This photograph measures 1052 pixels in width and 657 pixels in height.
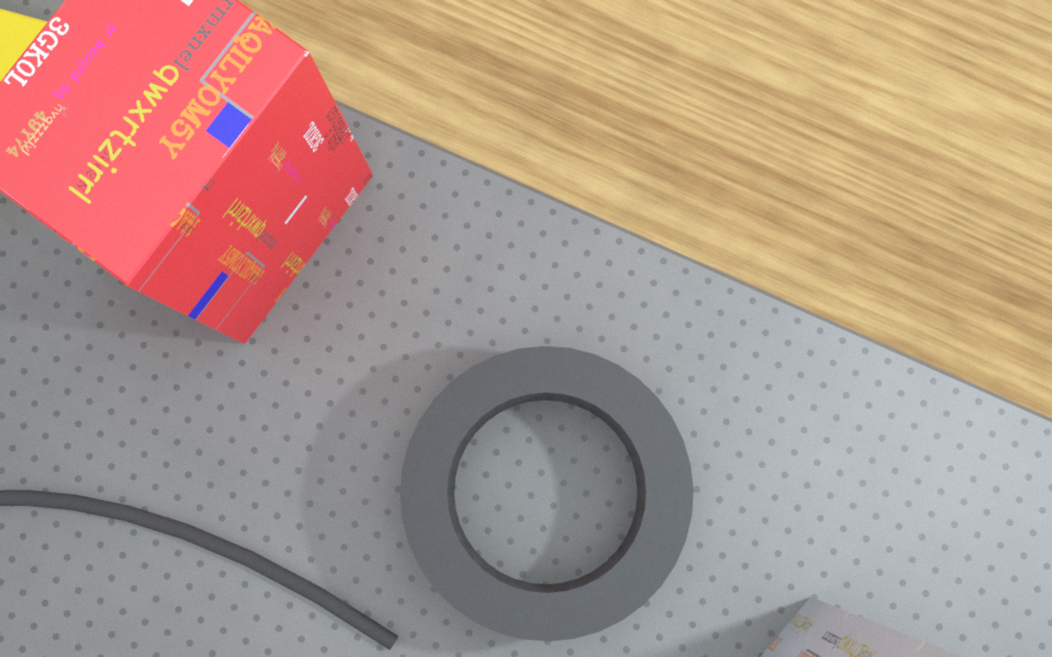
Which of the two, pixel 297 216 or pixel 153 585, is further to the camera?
pixel 153 585

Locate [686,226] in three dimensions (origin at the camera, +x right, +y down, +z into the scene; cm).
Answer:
(15.9, -10.1, 136.9)

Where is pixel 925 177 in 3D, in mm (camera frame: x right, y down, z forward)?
(395, -149, 1373)

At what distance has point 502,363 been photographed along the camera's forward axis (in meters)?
0.53

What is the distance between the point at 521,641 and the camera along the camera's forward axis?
1.867 feet

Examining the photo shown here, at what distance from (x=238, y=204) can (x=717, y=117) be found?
3.220 feet

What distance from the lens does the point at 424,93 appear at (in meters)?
1.39

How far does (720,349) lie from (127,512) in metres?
0.26

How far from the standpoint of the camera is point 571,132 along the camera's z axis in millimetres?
1381

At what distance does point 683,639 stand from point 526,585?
72mm

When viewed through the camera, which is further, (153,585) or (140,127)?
(153,585)

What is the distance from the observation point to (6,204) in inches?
23.29

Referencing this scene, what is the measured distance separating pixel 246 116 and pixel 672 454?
0.692ft

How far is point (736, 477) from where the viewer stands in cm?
57.6

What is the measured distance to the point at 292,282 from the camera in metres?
0.59

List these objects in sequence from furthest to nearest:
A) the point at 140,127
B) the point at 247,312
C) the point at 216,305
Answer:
the point at 247,312
the point at 216,305
the point at 140,127

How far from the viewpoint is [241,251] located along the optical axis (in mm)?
494

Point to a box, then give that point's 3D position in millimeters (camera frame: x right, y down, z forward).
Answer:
(179, 151), at (-105, -54, 419)
